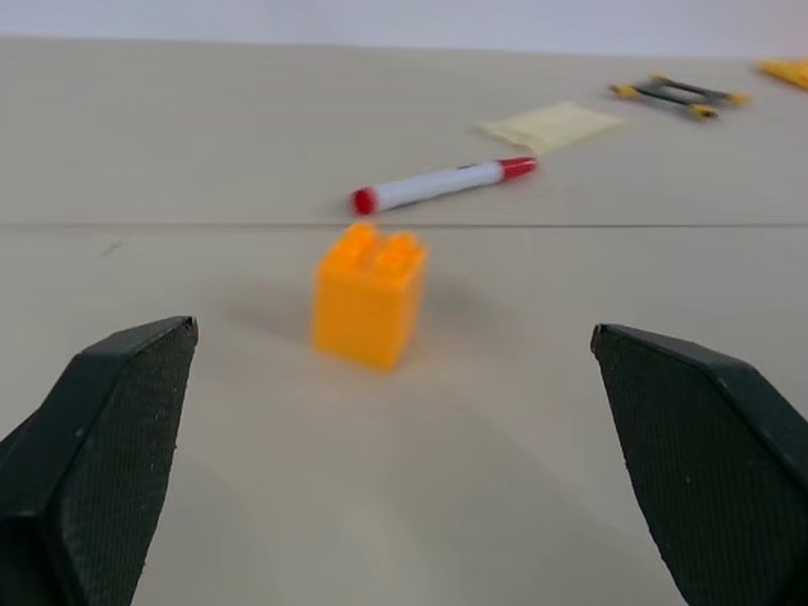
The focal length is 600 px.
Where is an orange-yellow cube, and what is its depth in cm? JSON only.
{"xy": [371, 298], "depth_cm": 19.6}
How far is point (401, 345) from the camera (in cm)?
21.8
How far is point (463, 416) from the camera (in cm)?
19.3
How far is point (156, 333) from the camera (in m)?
0.087
